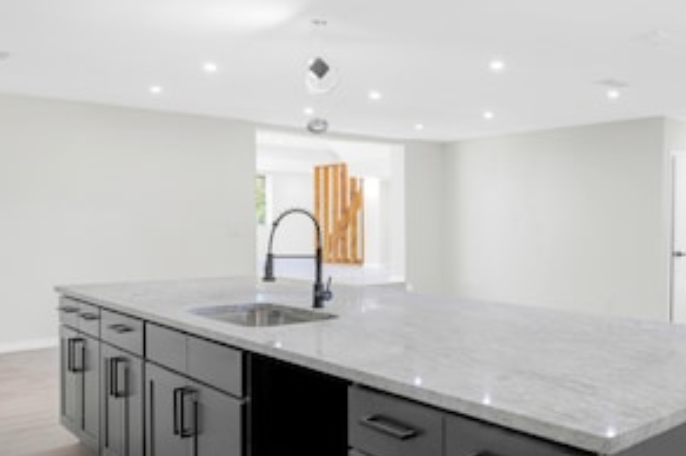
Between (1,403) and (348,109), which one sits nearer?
(1,403)

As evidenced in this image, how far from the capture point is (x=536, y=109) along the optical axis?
6.94 metres

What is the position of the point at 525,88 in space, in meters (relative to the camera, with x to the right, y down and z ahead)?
(1.76, -1.34, 5.85)

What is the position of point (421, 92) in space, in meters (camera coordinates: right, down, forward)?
(0.83, -1.34, 6.33)

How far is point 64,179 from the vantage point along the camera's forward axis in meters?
7.58

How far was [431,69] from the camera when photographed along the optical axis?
17.4 ft

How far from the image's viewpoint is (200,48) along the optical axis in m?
5.07

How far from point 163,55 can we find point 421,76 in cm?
202

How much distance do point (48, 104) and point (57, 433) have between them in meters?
4.25

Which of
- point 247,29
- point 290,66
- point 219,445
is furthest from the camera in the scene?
point 290,66

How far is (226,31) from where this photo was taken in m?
4.60

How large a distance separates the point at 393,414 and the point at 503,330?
0.73m

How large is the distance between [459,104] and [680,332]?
17.1ft

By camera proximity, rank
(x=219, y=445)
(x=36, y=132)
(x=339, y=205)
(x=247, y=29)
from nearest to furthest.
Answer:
(x=219, y=445), (x=247, y=29), (x=36, y=132), (x=339, y=205)

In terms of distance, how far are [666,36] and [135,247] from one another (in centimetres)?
611

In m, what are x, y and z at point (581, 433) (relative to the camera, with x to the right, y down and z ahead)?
(0.41, 0.36, 1.04)

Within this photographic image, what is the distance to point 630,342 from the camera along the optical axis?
1824 mm

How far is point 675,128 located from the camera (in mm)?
6987

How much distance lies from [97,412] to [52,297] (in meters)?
4.32

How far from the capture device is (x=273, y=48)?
4941mm

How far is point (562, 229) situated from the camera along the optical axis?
8.17 metres

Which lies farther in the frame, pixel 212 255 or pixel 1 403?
pixel 212 255

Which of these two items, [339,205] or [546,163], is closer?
[546,163]
